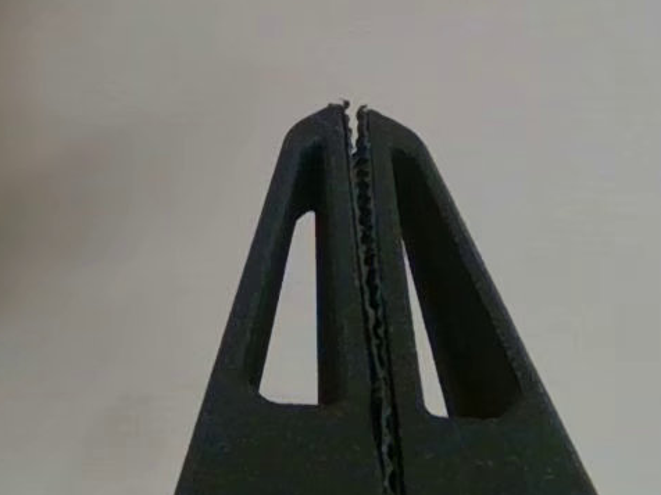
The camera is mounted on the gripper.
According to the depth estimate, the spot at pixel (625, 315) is 229 mm from the camera.
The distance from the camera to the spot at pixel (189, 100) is 193 mm.
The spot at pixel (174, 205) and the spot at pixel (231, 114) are 25 mm apart.
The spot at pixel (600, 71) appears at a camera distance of 209 mm.
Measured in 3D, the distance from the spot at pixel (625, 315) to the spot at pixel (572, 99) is 57 mm.
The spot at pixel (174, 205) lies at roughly 200 mm from the camera.
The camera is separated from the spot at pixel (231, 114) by 195 mm.
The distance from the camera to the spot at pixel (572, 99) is 211 mm.
